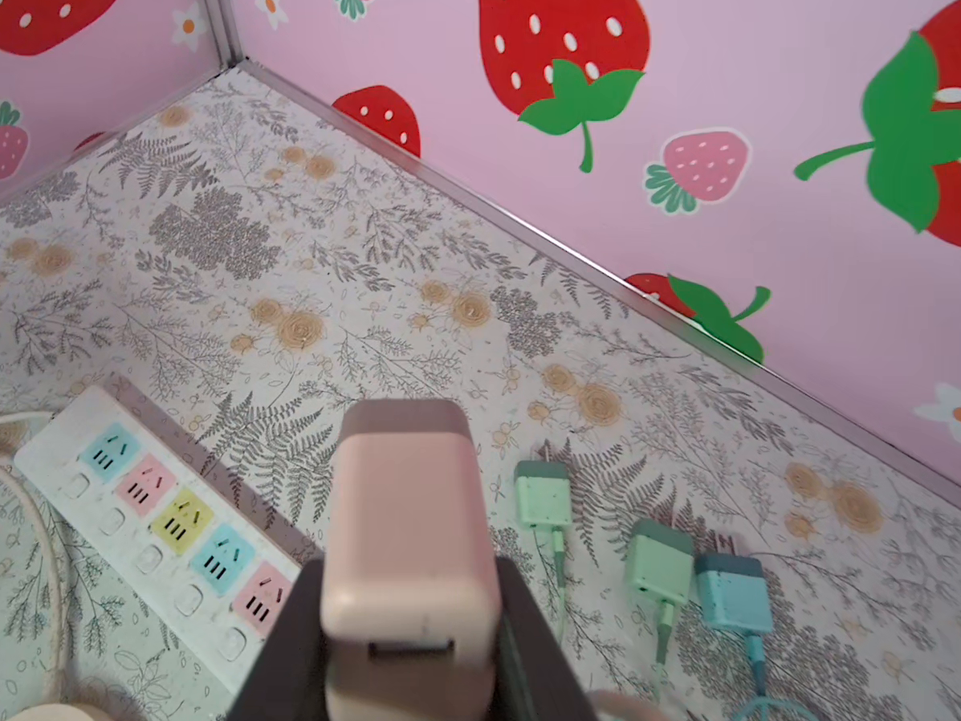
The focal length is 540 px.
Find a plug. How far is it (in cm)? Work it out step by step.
Pixel: (657, 573)
Edges: (629, 587), (689, 596)
Apparent size = sqrt((689 - 629)^2 + (596 - 587)^2) = 61 px
Physical size: about 4.1 cm
Depth = focal length * physical size / apparent size = 540 * 4.1 / 61 = 36.3 cm
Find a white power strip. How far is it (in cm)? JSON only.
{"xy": [197, 560], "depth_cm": 38.7}
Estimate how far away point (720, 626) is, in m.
0.38
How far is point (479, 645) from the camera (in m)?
0.08
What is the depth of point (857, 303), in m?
0.45
